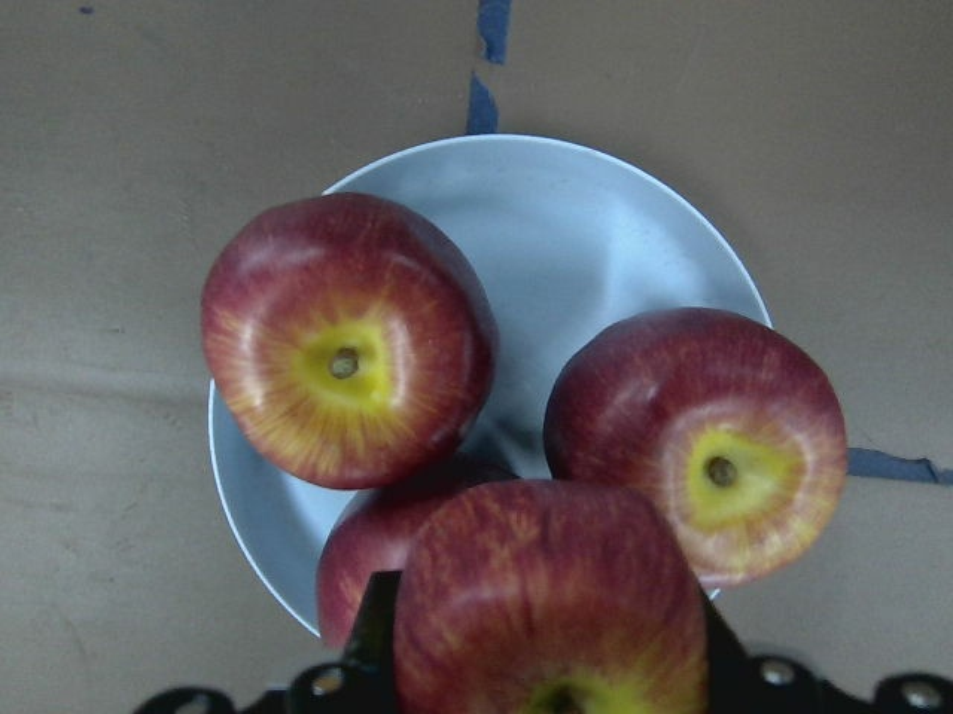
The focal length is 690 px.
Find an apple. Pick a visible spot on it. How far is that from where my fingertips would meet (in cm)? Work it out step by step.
Where the fingertips would meet: at (532, 610), depth ~ 16.0 cm
Apple: at (349, 326), depth ~ 16.2 cm
Forward = object depth - fingertip depth = 16.2 - 16.0 = 0.2 cm
Right of the fingertips ~ -4.3 cm
Down from the fingertips ~ -6.6 cm
Total distance = sqrt(forward**2 + right**2 + down**2) = sqrt(0.2**2 + (-4.3)**2 + (-6.6)**2) = 7.9 cm
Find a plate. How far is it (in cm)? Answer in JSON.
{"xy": [577, 241], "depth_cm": 22.4}
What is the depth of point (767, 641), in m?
0.13
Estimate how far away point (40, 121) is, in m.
0.22
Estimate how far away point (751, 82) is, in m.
0.22
